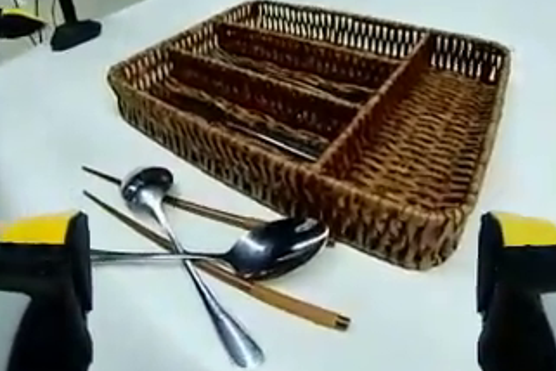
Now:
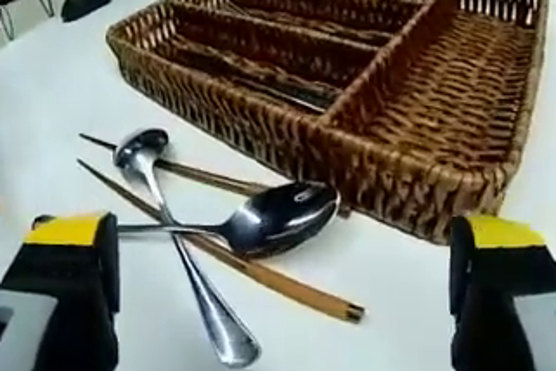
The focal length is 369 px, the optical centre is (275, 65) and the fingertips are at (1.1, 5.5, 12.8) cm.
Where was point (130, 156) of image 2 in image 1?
[136, 192]
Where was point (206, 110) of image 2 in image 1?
[208, 154]
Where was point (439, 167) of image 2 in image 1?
[410, 207]
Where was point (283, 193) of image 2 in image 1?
[280, 226]
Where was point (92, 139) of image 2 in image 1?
[96, 173]
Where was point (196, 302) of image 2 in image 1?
[210, 318]
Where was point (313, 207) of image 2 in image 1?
[308, 238]
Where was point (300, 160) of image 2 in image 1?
[294, 200]
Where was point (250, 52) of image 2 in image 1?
[241, 100]
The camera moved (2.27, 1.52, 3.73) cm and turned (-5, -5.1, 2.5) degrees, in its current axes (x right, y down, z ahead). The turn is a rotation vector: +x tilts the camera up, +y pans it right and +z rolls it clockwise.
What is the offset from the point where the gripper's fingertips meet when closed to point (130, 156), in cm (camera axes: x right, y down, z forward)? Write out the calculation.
Match in image 1: (136, 192)
Lens distortion: significant, but it mostly cancels in the depth
Corrected for the turn = (136, 192) rotated by (5, 5.1, -2.5) degrees = (180, 159)
Parallax in x = 180 - 130 = 50 px
Pixels from centre = 180 - 275 = -95 px
Depth = (focal length * move right - pixels from centre * move ahead) / parallax = (369 * 2.27 - (-95) * 3.73) / 50 = (837.63 - (-354.35)) / 50 = 1191.98 / 50 = 23.8 cm
Right of the camera: about -10.2 cm
Down from the camera: about 6.4 cm
Offset = (right, down, depth) - fingertips = (-10.2, 6.4, 23.8) - (1.1, 5.5, 12.8) = (-11.3, 0.9, 11.0) cm
Between the fingers? no
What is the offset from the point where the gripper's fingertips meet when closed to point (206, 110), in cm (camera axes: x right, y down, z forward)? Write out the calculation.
Match in image 1: (208, 154)
Lens distortion: small
Corrected for the turn = (208, 154) rotated by (5, 5.1, -2.5) degrees = (245, 122)
Parallax in x = 245 - 206 = 39 px
Pixels from centre = 245 - 275 = -30 px
Depth = (focal length * move right - pixels from centre * move ahead) / parallax = (369 * 2.27 - (-30) * 3.73) / 39 = (837.63 - (-111.9)) / 39 = 949.53 / 39 = 24.3 cm
Right of the camera = (x - centre x) * depth / focal length = (206 - 275) * 24.3 / 369 = -4.5 cm
Down from the camera = (y - centre y) * depth / focal length = (110 - 65) * 24.3 / 369 = 3.0 cm
Offset = (right, down, depth) - fingertips = (-4.5, 3.0, 24.3) - (1.1, 5.5, 12.8) = (-5.6, -2.5, 11.5) cm
Between the fingers? no
